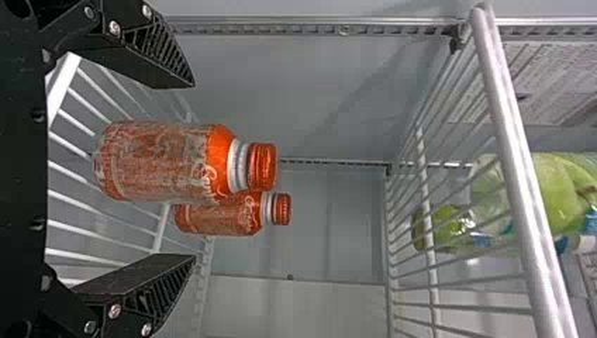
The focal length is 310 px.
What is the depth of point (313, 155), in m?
0.495
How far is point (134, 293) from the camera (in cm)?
12.6
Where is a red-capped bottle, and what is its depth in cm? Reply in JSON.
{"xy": [165, 162], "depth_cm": 22.1}
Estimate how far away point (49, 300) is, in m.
0.086
